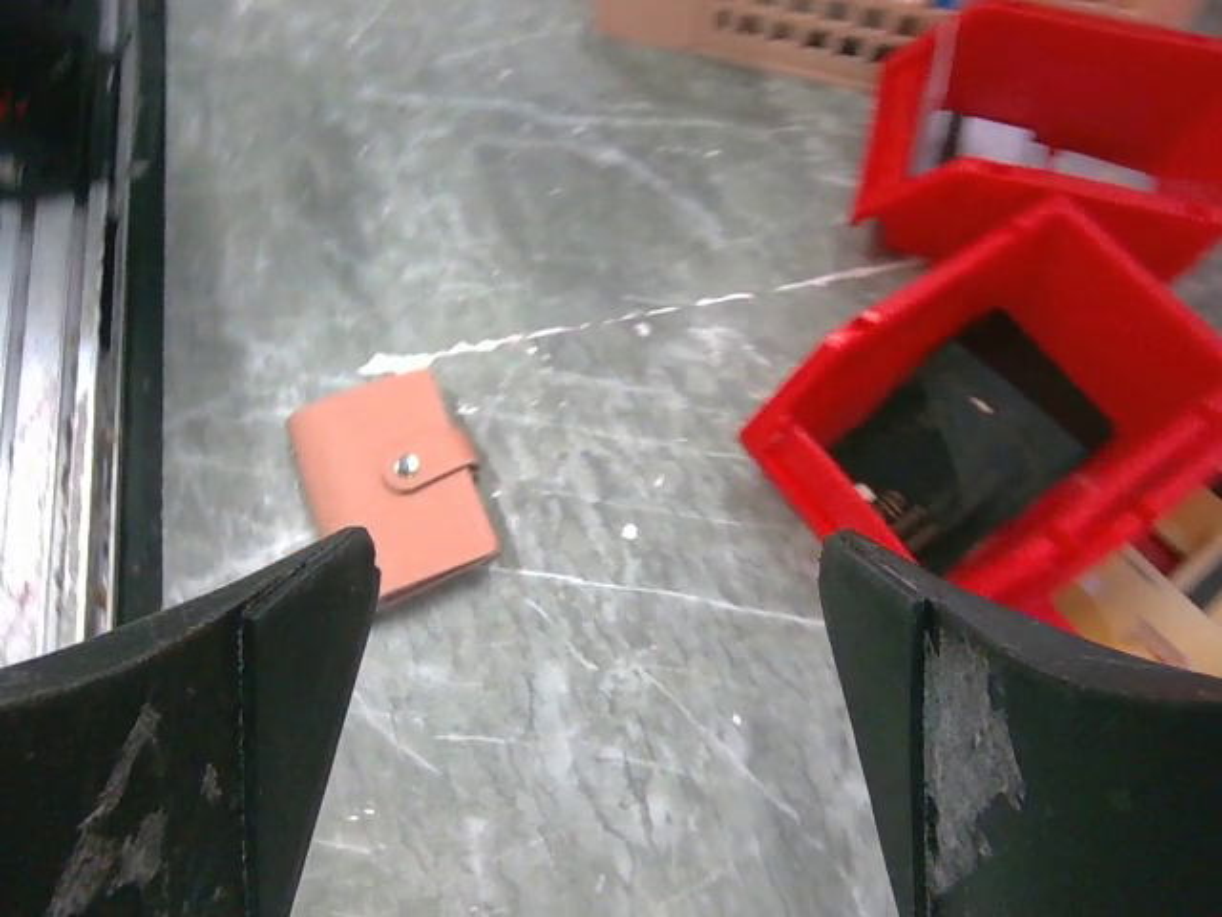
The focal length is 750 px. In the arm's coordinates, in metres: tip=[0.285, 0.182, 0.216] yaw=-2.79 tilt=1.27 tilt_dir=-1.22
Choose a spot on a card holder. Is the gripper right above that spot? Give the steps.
Card holder: at (388, 467)
Spot straight below the gripper: (621, 663)
Error right in the picture ≈ -0.109 m
Error up in the picture ≈ 0.086 m
Picture right, in the arm's axes = (cos(yaw), sin(yaw)) = (cos(-2.79), sin(-2.79)) = (-0.939, -0.344)
Picture up, in the arm's axes = (-sin(yaw), cos(yaw)) = (0.344, -0.939)
Move = error right × picture right + error up × picture up = -0.109 × (-0.939, -0.344) + 0.086 × (0.344, -0.939) = (0.132, -0.043) m
Target = tip + move = (0.285, 0.182) + (0.132, -0.043) = (0.417, 0.139) m
Distance to move = √(0.132² + (-0.043)²) = 0.139 m
Lined up (within 0.02 m)? 0.139 ≥ 0.02, so no
